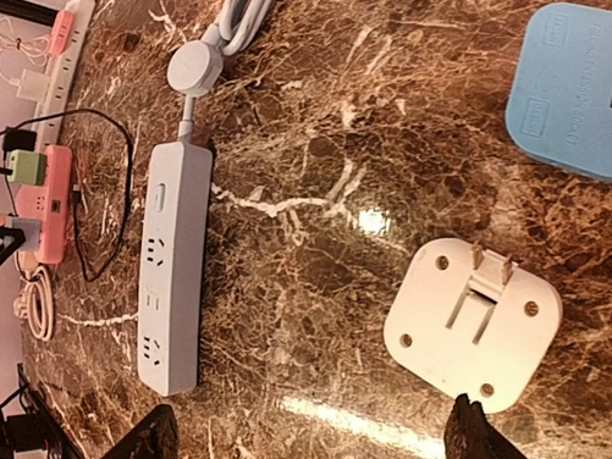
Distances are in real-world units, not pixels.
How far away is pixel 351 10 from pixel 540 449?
9.34 inches

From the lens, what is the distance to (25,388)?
640mm

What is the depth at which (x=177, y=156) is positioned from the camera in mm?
259

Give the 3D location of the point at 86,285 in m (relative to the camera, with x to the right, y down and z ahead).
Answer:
(-0.245, 0.063, 0.421)

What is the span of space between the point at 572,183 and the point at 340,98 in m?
0.125

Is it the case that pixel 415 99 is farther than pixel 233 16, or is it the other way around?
pixel 233 16

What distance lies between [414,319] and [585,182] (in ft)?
0.289

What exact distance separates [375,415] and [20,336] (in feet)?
2.654

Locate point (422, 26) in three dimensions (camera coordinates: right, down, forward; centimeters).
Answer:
(5.7, -10.0, 18.3)

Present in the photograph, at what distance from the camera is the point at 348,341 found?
0.665 feet

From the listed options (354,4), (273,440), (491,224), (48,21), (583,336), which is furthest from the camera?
(48,21)

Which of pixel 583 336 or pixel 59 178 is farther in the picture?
pixel 59 178

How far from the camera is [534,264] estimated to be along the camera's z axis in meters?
0.149

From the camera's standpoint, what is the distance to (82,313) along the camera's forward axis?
0.427 meters

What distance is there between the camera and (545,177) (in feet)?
0.482

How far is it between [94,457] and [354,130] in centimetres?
48.5

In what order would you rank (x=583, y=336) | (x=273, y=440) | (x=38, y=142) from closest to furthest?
1. (x=583, y=336)
2. (x=273, y=440)
3. (x=38, y=142)

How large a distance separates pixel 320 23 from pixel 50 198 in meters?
0.409

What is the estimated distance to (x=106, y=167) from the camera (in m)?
0.398

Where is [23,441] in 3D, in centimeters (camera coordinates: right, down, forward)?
(-44.0, 33.4, 49.5)

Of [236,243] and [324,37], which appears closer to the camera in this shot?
[324,37]

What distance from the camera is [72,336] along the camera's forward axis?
45.1 cm

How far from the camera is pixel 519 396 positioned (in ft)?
0.483
